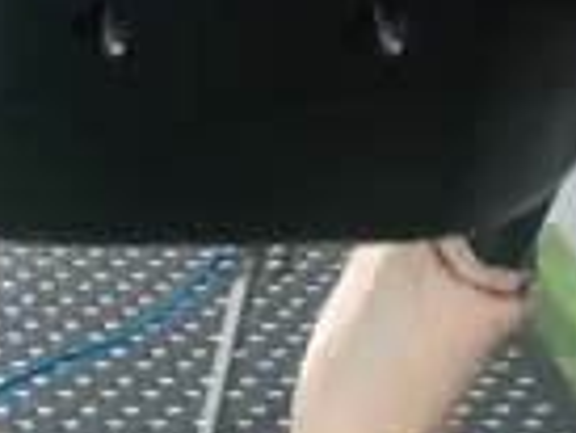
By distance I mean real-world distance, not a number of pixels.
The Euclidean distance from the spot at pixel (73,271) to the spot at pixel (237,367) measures 10.2 centimeters.
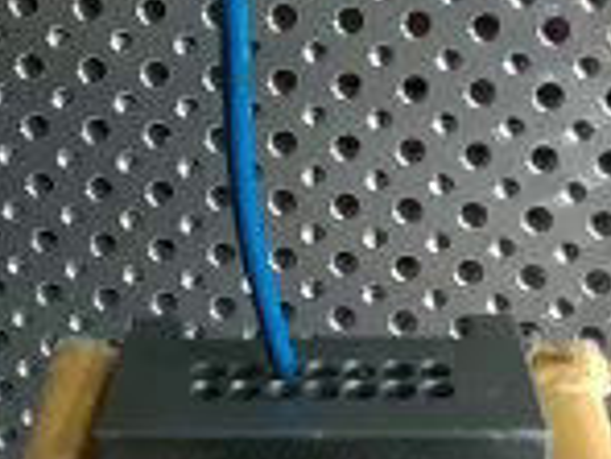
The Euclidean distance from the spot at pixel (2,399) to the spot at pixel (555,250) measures 20.1 centimeters.
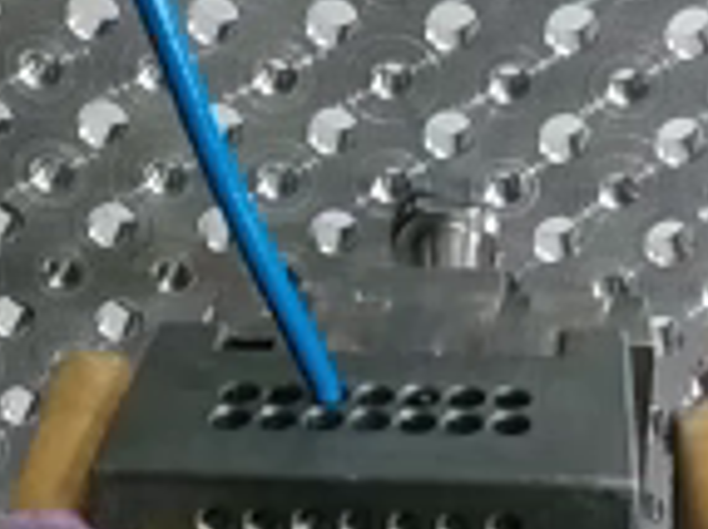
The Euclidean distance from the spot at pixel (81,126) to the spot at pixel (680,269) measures 10.9 centimeters.
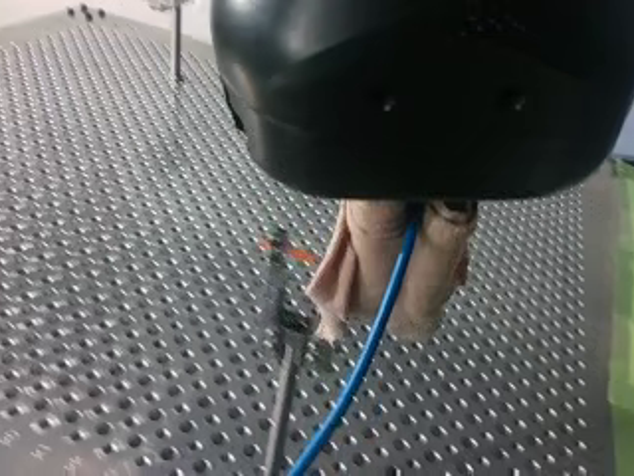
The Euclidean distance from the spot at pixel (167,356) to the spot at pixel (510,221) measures 37.3 centimeters.
